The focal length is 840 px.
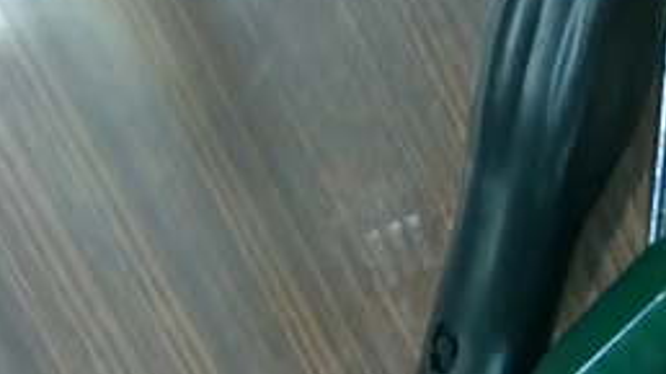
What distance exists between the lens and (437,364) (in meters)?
0.116

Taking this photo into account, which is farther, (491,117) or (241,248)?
(241,248)

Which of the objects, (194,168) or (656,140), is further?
(194,168)

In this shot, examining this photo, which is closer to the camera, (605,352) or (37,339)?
(605,352)

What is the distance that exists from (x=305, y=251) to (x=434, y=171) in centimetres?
2.6

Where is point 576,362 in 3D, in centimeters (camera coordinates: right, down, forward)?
(3.0, 2.2, 10.1)

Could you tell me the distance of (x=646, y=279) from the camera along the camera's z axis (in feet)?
0.316

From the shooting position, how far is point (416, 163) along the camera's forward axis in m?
0.131

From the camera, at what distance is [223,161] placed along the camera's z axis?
140 millimetres

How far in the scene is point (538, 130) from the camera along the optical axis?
0.104m

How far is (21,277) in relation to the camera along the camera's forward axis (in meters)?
0.155

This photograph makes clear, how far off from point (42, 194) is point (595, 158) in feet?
0.307

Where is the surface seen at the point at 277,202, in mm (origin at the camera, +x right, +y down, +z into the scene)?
(-8, 3, 139)

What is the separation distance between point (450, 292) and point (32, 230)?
0.252 ft

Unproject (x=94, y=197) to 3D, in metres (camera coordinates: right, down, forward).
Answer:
(-0.039, 0.002, 0.148)

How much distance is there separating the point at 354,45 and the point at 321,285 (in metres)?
0.040

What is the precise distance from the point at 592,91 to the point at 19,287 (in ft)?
0.346

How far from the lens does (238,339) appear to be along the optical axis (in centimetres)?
14.7

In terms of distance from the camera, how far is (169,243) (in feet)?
0.479

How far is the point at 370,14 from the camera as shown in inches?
5.05

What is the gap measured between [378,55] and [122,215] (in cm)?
5.1
